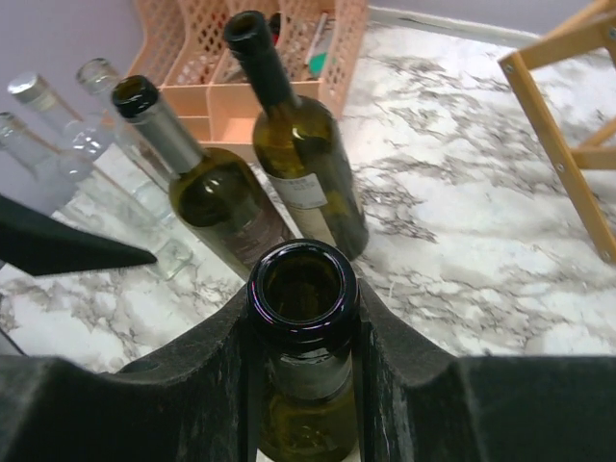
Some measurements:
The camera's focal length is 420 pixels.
**Question:** Could you estimate how far the surface at (66, 55) is from the camera?
**Answer:** Approx. 0.643 m.

**Question:** Between the surface at (351, 254) and the surface at (328, 206), what's closest to the camera?
**Answer:** The surface at (328, 206).

**Question:** Report the depth value at the surface at (336, 402).
**Answer:** Approx. 0.156 m.

